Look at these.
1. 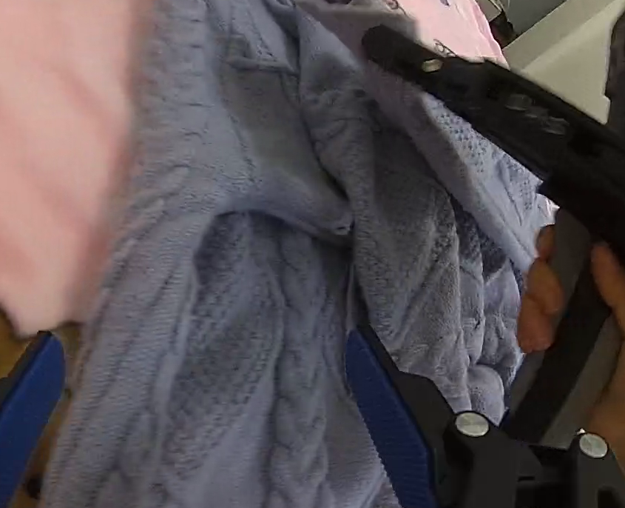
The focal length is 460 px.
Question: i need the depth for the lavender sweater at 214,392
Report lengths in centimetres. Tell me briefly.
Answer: Maybe 17.6 centimeters.

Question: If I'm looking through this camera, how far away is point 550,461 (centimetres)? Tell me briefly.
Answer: Roughly 7.8 centimeters from the viewpoint.

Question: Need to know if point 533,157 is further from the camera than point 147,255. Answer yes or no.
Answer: No.

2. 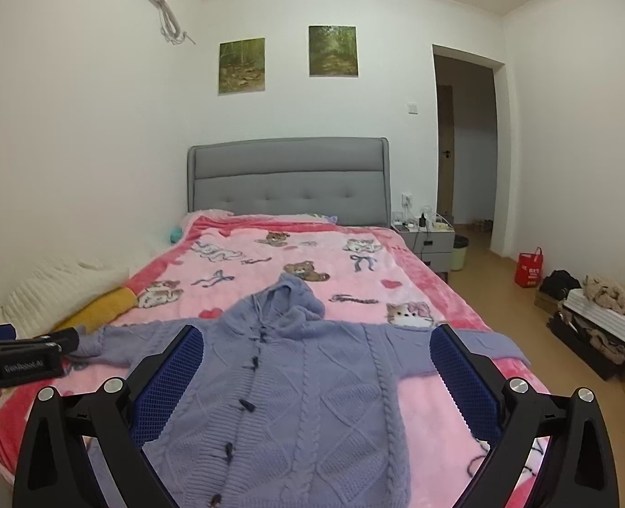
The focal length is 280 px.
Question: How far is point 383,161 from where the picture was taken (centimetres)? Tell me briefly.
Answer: Close to 204.0 centimeters.

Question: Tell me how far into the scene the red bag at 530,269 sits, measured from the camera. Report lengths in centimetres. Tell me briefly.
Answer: Maybe 182.2 centimeters.

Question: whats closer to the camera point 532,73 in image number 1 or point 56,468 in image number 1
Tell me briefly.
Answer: Closer: point 56,468 in image number 1

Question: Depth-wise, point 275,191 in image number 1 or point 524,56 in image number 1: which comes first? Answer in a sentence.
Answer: Point 275,191 in image number 1 sits closer.

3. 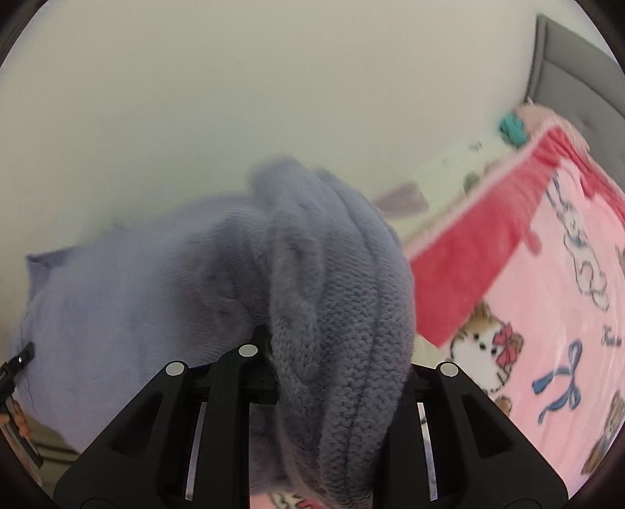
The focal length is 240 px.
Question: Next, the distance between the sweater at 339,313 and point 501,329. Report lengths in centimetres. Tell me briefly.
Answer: About 38.6 centimeters.

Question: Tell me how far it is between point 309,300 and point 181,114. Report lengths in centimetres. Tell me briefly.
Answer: ~29.2 centimeters

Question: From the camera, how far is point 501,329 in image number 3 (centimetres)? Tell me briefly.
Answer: Approximately 28.1 centimeters.

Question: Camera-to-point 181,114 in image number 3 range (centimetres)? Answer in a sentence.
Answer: That's 23.2 centimeters.

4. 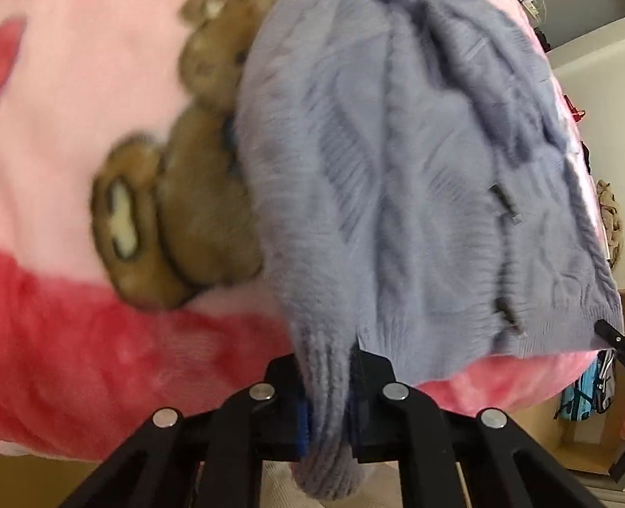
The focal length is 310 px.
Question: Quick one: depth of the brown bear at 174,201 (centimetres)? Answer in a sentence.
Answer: The depth is 14.2 centimeters.

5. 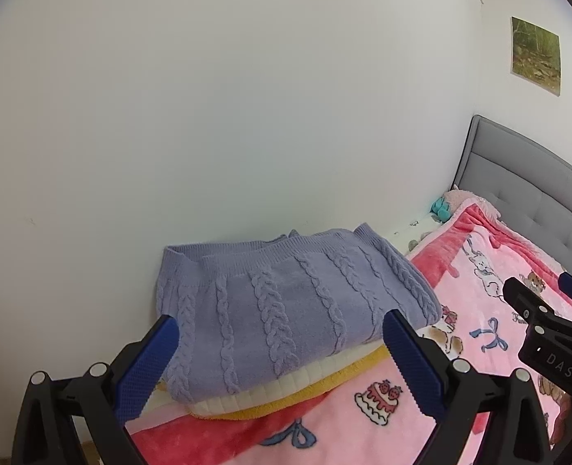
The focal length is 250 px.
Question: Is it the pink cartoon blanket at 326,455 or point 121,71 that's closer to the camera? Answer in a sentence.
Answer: That would be point 121,71.

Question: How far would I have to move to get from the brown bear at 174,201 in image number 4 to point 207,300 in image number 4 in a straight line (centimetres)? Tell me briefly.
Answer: About 5.1 centimeters.

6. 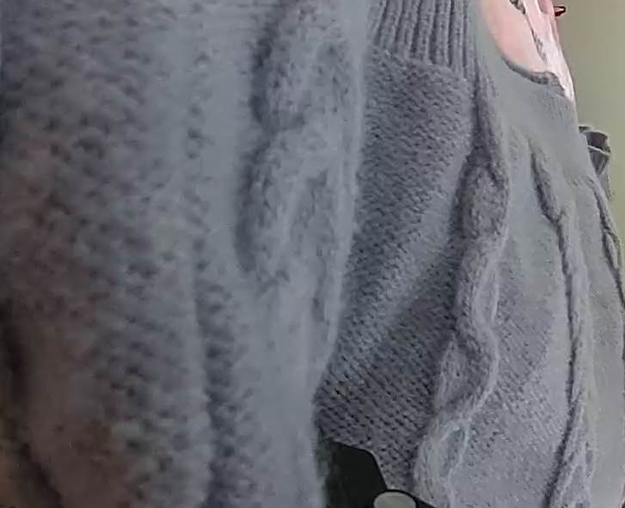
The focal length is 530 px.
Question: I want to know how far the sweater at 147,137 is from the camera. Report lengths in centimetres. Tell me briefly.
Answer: Estimated at 6.1 centimeters.

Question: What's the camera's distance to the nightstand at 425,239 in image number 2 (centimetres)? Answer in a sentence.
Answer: It's roughly 194.8 centimeters from the lens.

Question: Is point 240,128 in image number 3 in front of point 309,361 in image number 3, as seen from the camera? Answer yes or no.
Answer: No.

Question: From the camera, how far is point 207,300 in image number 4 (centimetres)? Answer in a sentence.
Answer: I'd say 14.4 centimeters.

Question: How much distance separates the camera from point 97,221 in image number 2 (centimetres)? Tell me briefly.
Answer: Looks like 100.4 centimeters.

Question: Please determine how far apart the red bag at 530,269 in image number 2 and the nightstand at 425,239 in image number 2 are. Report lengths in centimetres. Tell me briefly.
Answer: About 103.6 centimeters apart.

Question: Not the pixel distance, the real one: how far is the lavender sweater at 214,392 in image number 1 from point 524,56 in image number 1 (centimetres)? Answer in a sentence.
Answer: I'd say 311.4 centimeters.

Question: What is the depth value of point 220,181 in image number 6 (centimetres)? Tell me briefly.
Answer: Somewhere near 7.1 centimeters.

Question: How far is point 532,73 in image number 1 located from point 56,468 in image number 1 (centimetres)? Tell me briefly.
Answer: Approximately 316.4 centimeters.

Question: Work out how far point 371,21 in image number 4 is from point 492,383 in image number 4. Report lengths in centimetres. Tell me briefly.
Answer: Somewhere around 33.0 centimeters.

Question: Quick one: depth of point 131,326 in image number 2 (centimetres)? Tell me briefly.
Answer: Depth: 66.5 centimeters.

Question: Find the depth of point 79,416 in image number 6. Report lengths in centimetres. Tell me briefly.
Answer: Depth: 5.7 centimeters.

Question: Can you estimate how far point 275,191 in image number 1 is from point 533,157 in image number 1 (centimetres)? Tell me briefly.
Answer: Around 12.9 centimeters.

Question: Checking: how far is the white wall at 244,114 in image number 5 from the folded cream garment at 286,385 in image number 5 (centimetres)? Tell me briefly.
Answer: Straight line: 46.3 centimeters.

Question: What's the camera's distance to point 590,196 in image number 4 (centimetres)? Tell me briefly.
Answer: About 49.7 centimeters from the camera.

